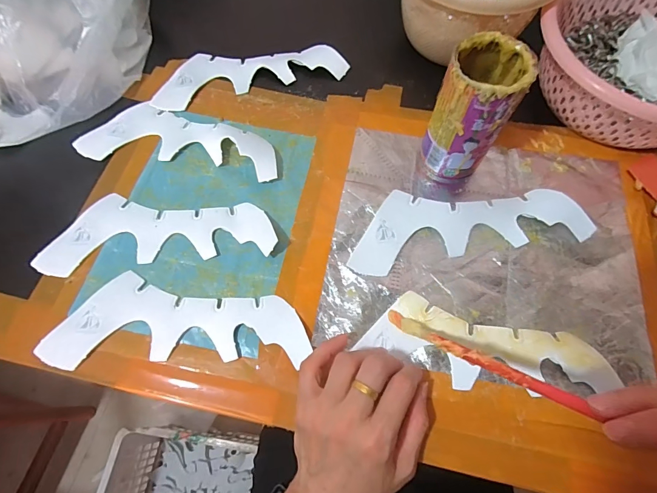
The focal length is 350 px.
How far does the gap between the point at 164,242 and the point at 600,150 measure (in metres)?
0.473

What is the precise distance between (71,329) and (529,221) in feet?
1.402

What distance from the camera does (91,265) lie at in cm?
32.3

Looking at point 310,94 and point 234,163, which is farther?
point 310,94

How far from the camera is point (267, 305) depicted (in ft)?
1.022

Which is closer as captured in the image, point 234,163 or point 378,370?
point 378,370

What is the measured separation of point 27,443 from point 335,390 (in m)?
1.216

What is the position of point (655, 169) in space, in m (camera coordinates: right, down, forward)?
(0.351, -0.082, 0.380)

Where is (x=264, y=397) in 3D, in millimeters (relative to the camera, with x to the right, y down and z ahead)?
(-52, 123, 288)

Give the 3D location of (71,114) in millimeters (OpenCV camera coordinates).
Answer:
(-272, -140, 375)

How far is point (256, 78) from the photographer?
1.393 ft

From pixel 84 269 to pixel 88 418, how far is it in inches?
33.76

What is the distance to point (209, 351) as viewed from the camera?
0.300m

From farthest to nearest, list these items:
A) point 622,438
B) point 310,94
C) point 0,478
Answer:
point 0,478 > point 310,94 > point 622,438

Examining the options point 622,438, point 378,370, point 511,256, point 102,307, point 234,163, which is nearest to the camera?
point 622,438

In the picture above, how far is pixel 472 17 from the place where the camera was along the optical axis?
0.362 meters

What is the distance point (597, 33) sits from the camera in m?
0.426

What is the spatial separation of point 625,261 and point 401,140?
0.822ft

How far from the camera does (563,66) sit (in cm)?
34.4

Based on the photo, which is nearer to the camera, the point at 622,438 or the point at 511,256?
the point at 622,438

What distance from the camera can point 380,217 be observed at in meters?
0.347

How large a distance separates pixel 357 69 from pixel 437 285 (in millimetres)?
282

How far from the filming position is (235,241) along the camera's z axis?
13.35 inches
